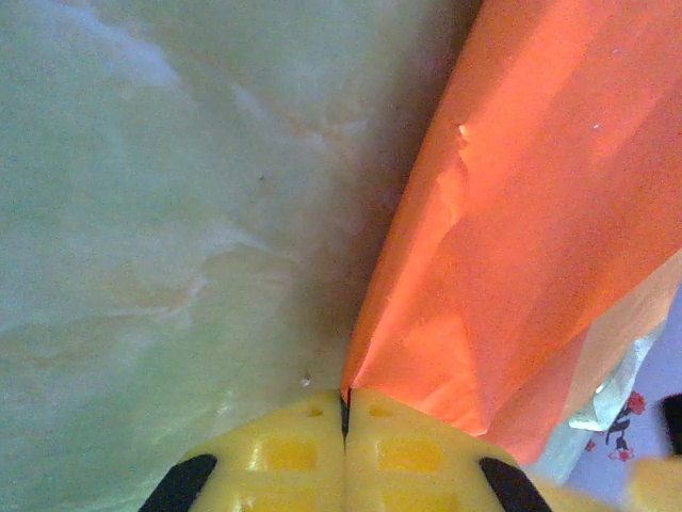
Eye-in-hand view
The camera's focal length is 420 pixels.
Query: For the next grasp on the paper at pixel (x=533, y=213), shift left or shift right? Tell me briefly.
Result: To center on the paper at pixel (x=533, y=213), the arm must translate right.
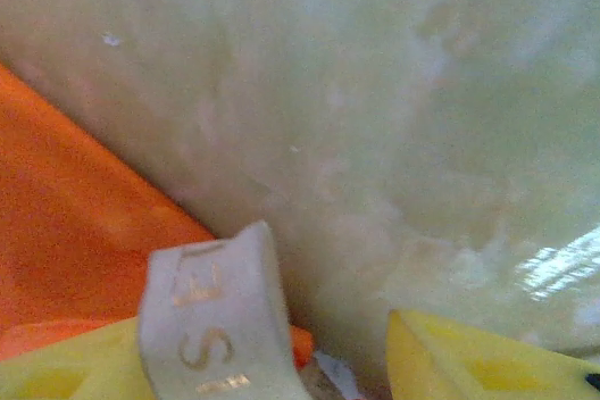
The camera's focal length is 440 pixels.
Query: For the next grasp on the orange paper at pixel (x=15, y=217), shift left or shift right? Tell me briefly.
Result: To center on the orange paper at pixel (x=15, y=217), the arm must translate left.
